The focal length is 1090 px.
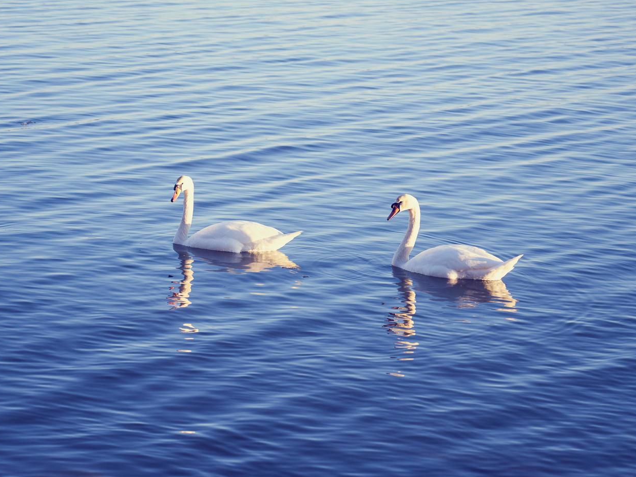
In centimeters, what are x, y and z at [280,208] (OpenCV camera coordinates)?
(-84, -67, 2400)

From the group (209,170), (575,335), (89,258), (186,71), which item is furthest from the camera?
(186,71)

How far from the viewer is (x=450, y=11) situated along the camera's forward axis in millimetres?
51859

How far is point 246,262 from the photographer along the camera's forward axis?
820 inches

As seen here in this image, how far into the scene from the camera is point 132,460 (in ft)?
42.8

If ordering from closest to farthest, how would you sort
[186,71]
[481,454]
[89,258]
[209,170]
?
1. [481,454]
2. [89,258]
3. [209,170]
4. [186,71]

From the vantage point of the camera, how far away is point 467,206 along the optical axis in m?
24.5

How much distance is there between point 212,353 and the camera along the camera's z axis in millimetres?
16164

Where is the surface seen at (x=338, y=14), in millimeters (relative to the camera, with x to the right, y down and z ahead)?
(914, -10253, 49603)

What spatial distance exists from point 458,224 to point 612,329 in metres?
6.09

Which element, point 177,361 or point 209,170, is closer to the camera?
point 177,361

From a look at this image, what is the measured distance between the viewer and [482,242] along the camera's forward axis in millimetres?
22176

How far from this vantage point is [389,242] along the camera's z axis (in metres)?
22.4

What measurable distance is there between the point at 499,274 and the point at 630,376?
404 centimetres

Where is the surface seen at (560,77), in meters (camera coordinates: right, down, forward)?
(8.47, -5.60, 38.00)

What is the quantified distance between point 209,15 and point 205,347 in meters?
33.9

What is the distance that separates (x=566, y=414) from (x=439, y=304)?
444 centimetres

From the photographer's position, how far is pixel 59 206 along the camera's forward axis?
23.4 meters

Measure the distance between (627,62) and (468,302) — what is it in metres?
24.9

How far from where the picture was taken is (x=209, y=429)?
1378 centimetres

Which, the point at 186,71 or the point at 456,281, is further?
the point at 186,71

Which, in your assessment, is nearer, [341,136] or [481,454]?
[481,454]

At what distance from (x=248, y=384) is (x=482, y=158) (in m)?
14.9
